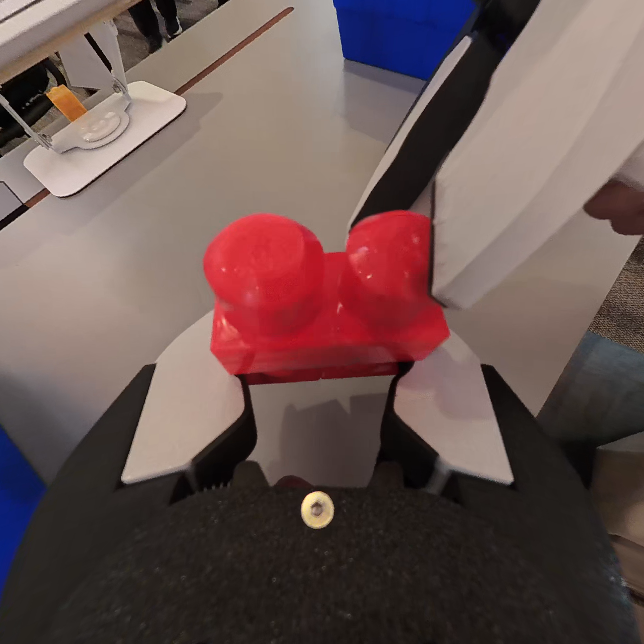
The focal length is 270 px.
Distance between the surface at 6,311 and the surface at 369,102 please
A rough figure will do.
About 0.47 metres.
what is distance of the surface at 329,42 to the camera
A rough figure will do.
Maybe 0.41 metres.
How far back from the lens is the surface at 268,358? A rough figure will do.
Somewhere near 0.07 metres.
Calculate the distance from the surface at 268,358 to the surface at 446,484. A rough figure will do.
Roughly 0.05 metres in a straight line.
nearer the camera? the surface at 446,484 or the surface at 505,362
Should be the surface at 446,484.
